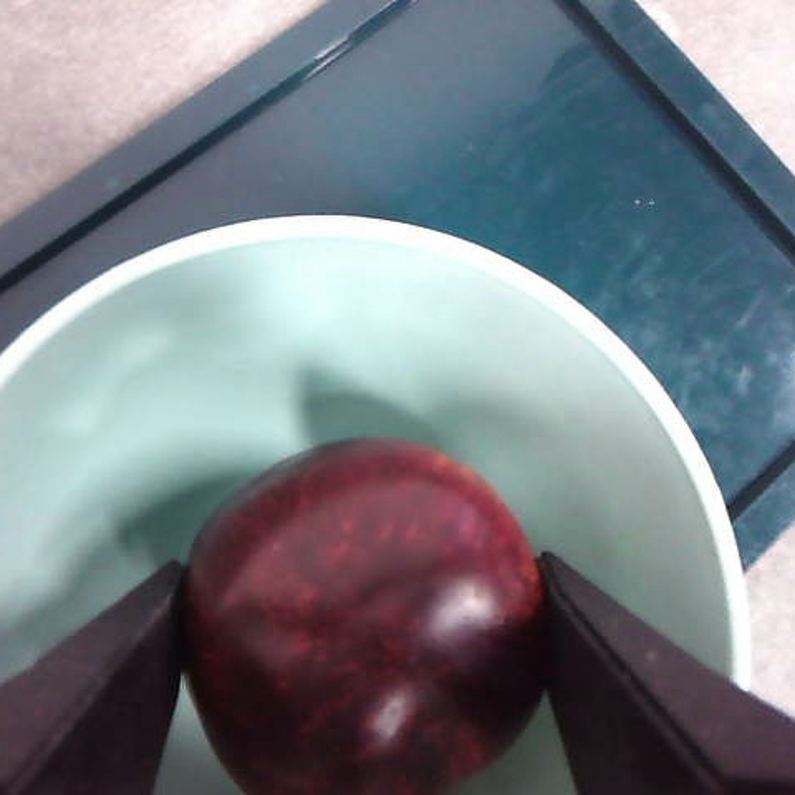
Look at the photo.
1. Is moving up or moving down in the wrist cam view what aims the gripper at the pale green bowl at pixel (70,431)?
up
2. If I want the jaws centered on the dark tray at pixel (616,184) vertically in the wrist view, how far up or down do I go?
5.5 centimeters up
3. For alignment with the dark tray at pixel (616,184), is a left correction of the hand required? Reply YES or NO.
NO
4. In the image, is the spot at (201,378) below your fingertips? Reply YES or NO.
NO
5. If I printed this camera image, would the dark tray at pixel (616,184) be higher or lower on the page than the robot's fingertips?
higher
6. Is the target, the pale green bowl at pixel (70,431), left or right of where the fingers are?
left
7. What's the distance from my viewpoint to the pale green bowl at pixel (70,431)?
about 13.0 centimeters
